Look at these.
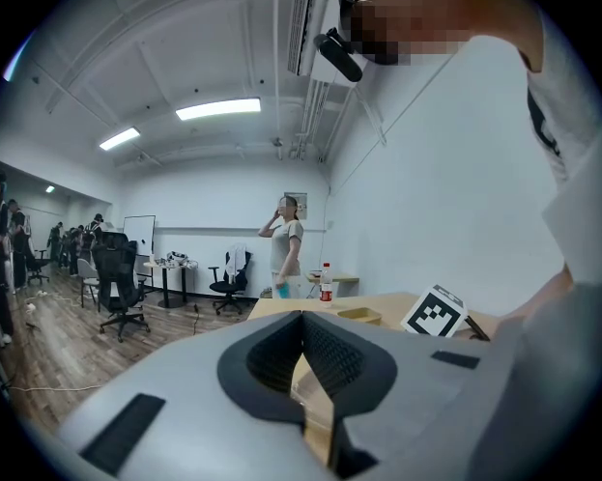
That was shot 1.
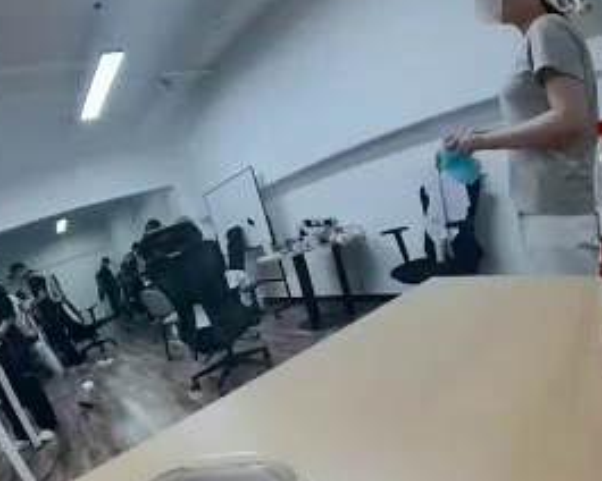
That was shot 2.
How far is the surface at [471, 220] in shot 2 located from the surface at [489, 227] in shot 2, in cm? 24 cm
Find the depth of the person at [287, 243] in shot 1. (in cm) 134 cm
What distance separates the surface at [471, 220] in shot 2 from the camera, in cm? 236 cm
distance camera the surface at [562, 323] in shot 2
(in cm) 37 cm
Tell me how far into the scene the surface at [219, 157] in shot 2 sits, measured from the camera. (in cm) 455 cm
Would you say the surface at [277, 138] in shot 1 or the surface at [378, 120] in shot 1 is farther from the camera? the surface at [277, 138] in shot 1
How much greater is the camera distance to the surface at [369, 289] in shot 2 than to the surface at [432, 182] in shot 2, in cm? 84 cm
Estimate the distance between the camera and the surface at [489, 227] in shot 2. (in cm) 247 cm
